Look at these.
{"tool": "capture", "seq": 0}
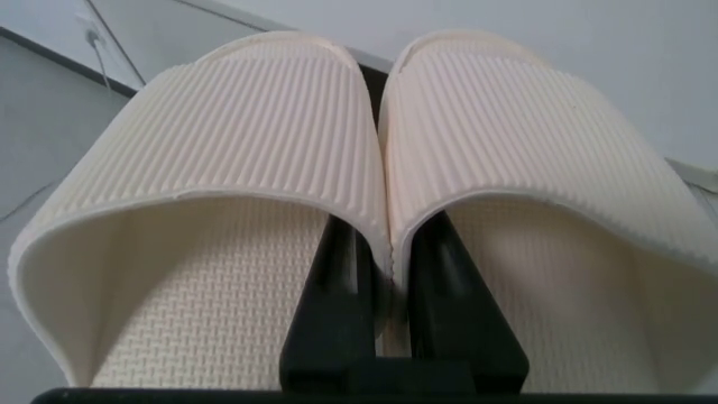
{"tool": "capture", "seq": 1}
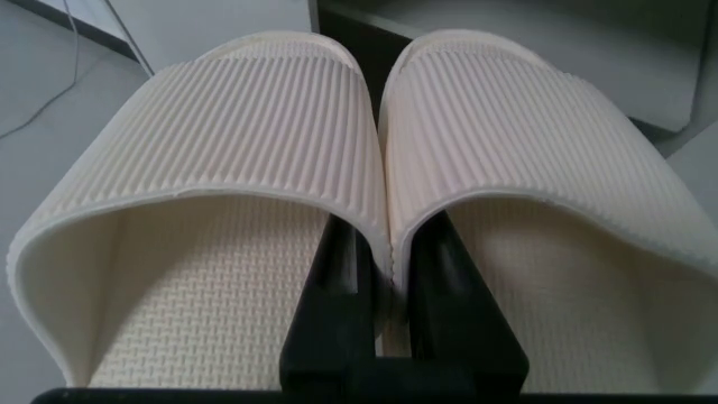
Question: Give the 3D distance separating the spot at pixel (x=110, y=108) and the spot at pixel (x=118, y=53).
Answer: 0.233 m

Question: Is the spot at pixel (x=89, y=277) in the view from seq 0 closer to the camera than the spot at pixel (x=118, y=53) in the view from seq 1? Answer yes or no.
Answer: Yes

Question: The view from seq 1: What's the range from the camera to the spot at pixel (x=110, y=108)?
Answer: 1.205 m

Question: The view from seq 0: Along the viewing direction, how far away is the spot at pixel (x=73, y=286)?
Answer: 0.143 m

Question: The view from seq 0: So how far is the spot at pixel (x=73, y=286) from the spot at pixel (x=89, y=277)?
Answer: 0.006 m

